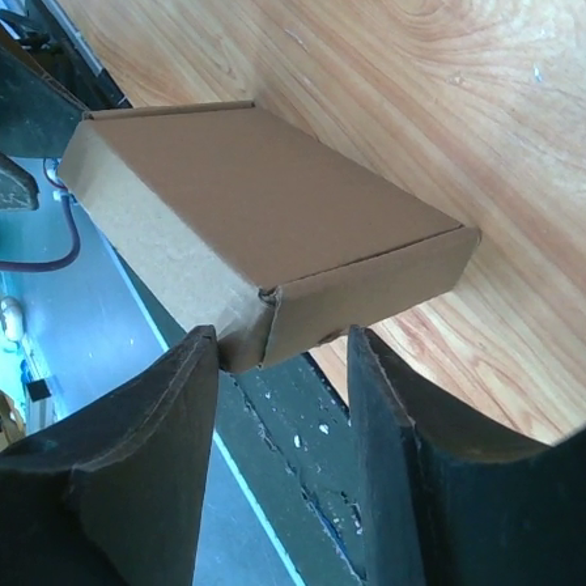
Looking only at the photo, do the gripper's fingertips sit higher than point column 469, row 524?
yes
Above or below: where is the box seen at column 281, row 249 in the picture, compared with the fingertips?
above
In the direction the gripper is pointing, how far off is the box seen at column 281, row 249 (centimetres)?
2.4 centimetres
